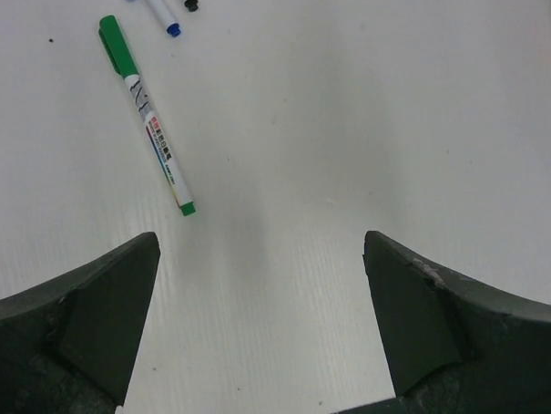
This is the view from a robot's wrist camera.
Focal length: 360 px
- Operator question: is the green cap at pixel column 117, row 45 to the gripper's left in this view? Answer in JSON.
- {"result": true}
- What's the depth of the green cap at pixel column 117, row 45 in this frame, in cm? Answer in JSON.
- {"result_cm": 23.4}
